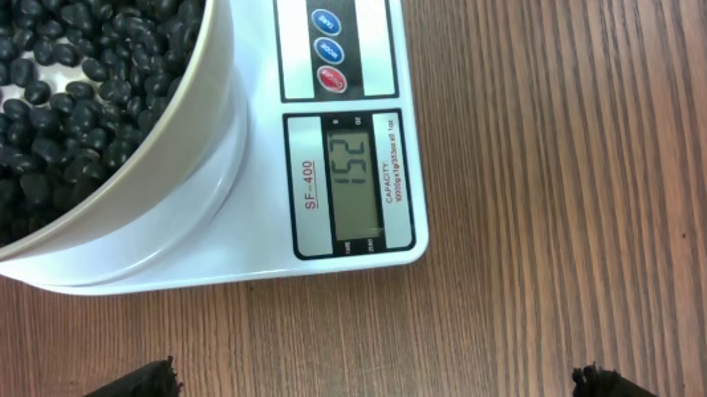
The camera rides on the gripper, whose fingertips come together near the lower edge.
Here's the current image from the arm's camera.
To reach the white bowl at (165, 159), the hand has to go left.
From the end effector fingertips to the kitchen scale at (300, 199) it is 11.9 cm.
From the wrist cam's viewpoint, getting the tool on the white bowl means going up.
